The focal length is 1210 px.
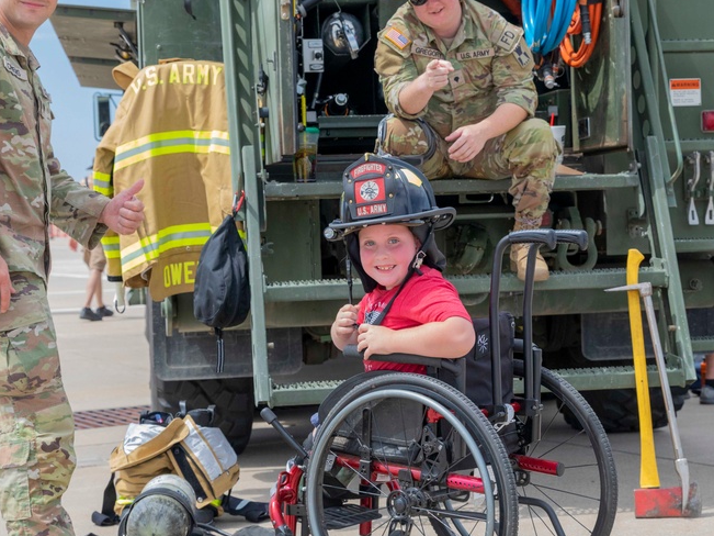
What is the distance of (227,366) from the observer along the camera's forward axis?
5.59m

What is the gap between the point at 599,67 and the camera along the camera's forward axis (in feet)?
18.7

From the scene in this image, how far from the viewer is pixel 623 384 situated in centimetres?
493

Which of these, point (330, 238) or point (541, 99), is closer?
point (330, 238)

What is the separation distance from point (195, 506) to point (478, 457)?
1.57 metres

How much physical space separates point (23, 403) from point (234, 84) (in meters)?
2.34

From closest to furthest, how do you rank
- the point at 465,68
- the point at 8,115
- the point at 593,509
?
the point at 8,115 < the point at 593,509 < the point at 465,68

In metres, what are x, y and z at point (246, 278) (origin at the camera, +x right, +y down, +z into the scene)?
(-0.46, 0.04, 4.97)

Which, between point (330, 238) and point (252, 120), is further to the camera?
point (252, 120)

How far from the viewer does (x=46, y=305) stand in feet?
11.7

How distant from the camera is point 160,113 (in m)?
5.62

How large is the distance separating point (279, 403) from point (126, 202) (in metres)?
1.23

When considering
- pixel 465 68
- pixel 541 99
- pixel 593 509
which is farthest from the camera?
pixel 541 99

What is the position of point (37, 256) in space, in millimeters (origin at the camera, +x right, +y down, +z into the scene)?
(-951, -35, 3604)

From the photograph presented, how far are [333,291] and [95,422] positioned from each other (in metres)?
3.12

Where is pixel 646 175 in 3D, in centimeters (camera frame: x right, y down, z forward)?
(133, -43, 551)

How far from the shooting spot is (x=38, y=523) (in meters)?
3.39

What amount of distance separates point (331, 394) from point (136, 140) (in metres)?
2.39

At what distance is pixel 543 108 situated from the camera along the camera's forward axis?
7055 millimetres

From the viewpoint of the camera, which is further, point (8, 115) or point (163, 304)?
point (163, 304)

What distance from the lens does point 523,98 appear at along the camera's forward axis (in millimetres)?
5254

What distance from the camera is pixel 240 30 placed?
566cm

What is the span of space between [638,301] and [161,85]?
2.41 metres
